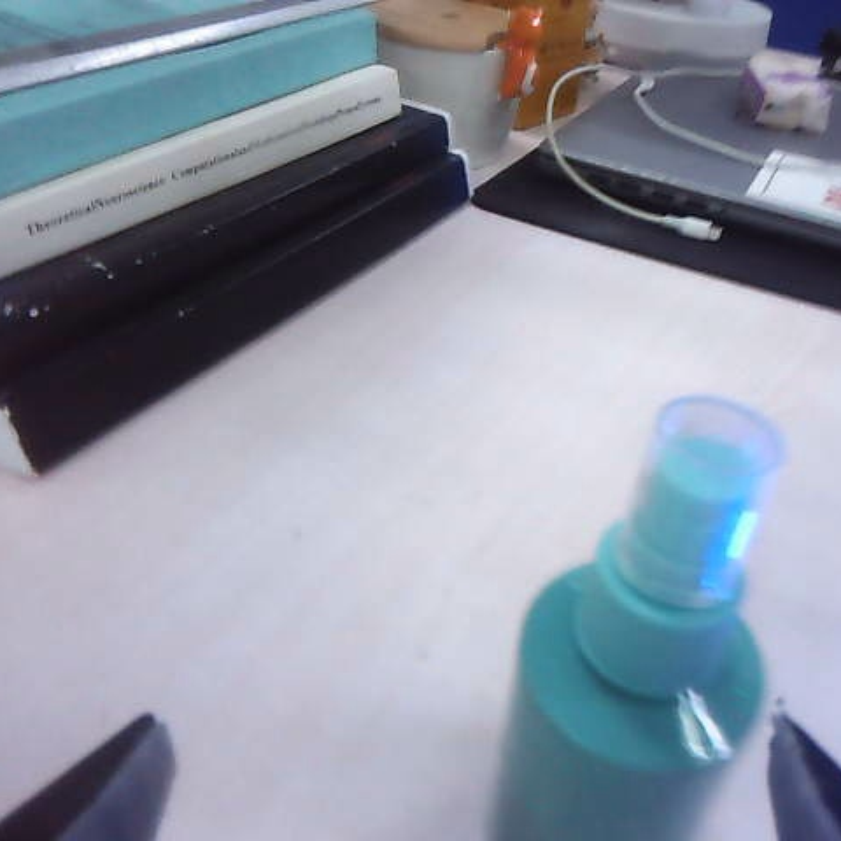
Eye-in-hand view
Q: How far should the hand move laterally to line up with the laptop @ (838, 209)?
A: Right 16.9 cm
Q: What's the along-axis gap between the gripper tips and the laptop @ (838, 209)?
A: 37.6 cm
